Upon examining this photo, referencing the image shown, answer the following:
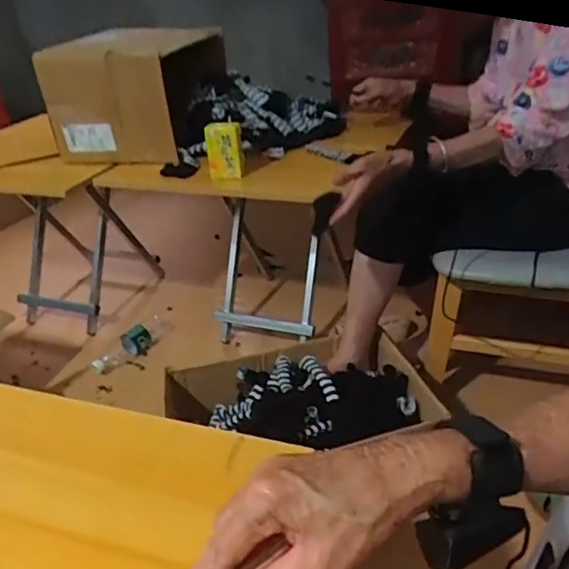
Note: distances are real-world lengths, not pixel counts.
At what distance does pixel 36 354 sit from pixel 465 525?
1441 mm

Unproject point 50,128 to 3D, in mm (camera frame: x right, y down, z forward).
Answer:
(-544, -363, 1297)

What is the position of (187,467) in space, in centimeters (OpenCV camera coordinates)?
(-9.0, 17.0, 51.9)

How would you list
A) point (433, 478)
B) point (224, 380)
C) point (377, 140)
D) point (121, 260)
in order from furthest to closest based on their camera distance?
point (121, 260) → point (377, 140) → point (224, 380) → point (433, 478)

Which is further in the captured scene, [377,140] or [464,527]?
[377,140]

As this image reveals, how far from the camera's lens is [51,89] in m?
1.20

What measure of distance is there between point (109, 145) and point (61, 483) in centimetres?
90.2

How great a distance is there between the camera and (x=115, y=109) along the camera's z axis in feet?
3.88

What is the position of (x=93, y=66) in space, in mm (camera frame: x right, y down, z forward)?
(-390, -444, 1140)

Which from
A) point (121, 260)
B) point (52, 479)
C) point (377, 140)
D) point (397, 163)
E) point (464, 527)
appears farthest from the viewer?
point (121, 260)

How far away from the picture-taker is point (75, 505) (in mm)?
488

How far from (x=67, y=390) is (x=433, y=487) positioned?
1.28 metres

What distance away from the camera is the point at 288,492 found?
1.015 ft

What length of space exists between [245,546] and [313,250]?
3.508ft

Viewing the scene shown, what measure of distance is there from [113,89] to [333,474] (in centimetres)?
105.5

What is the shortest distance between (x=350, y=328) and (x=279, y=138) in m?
0.46

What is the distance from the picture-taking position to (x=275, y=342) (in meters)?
1.51

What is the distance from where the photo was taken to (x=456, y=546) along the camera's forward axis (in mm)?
343

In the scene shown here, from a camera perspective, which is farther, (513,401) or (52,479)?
(513,401)

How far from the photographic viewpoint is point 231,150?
110.8 centimetres

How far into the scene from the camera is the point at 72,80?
3.875 feet

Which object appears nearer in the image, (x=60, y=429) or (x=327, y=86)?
(x=60, y=429)

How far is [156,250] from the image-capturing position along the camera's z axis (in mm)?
2190
